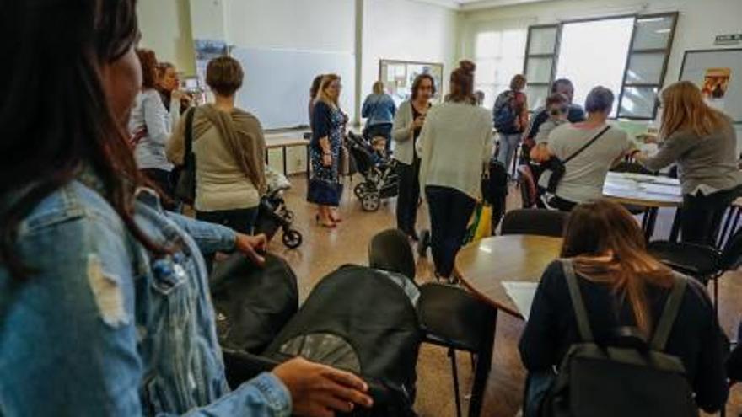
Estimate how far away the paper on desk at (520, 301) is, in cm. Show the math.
Opposite edges: (525, 281), (525, 321)
True size ≈ 14.6 cm
Apparent size = 321 − 281 = 40 px
Focal length ≈ 430 px
Depth = focal length × true size ÷ apparent size = 430 × 14.6 ÷ 40 = 156.9 cm
